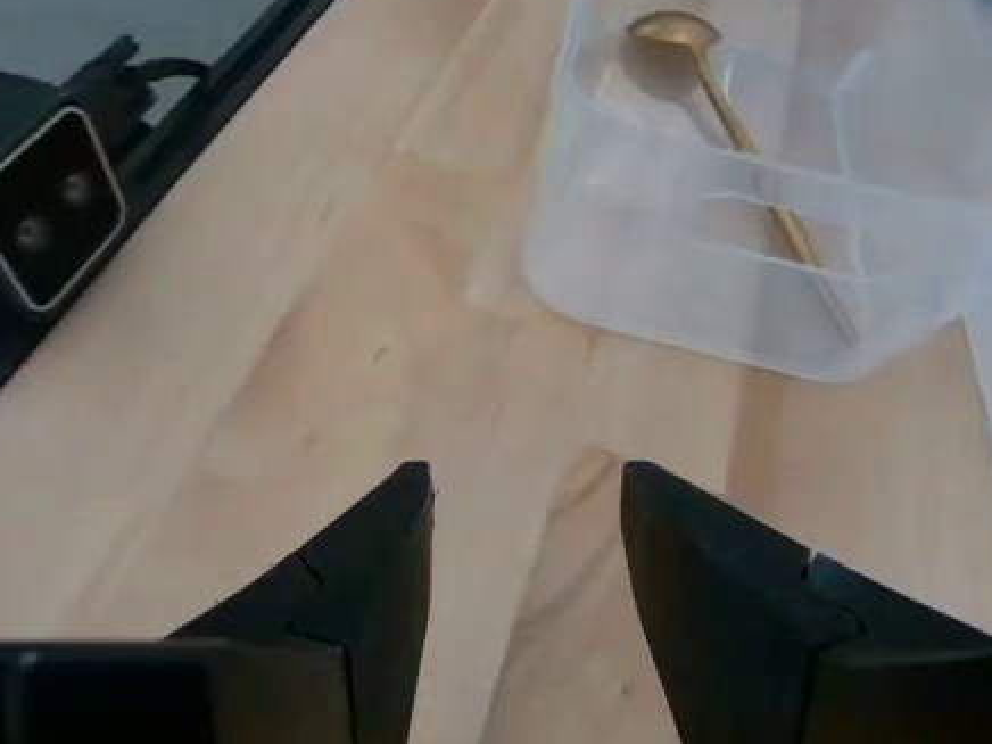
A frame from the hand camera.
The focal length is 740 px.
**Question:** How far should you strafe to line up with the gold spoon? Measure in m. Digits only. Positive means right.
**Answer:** 0.076

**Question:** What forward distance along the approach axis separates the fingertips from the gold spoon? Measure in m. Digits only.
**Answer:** 0.253

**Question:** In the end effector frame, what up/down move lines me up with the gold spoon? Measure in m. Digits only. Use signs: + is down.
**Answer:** -0.079

